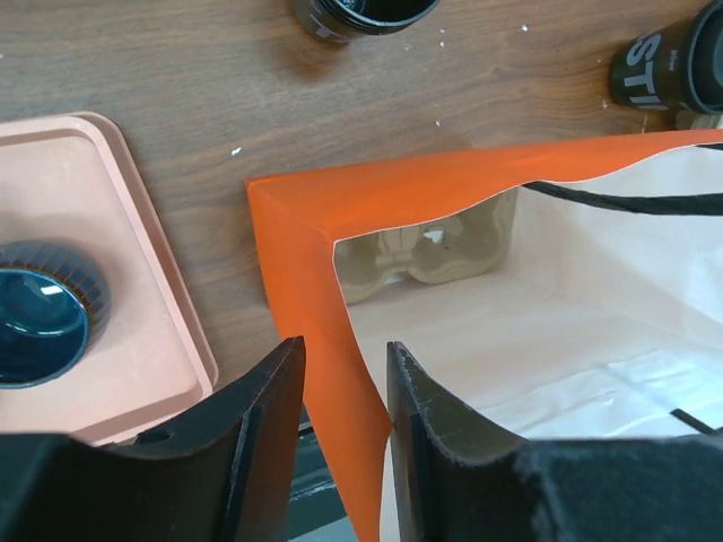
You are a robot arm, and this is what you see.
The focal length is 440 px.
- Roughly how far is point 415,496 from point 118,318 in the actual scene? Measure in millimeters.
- Roughly 320 millimeters.
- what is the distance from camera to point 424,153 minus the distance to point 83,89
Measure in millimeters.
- Roughly 94 millimeters.
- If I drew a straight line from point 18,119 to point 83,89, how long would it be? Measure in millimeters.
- Roughly 44 millimeters.
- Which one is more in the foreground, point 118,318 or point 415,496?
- Point 415,496.
